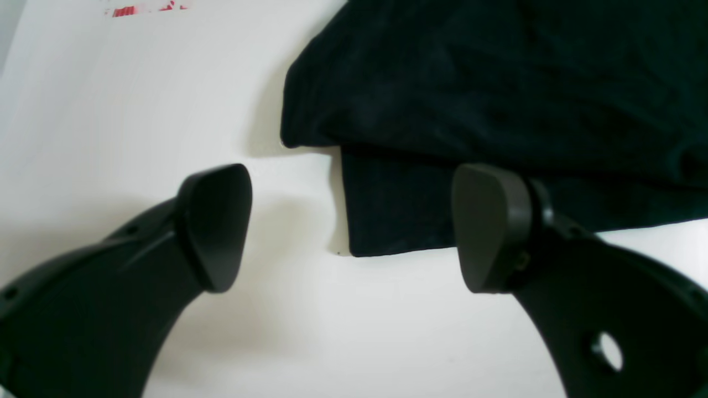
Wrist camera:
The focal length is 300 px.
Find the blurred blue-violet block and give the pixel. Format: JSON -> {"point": null}
Depth to the t-shirt seen at (498, 83), please. Give it in cm. Format: JSON -> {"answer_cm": 17.6}
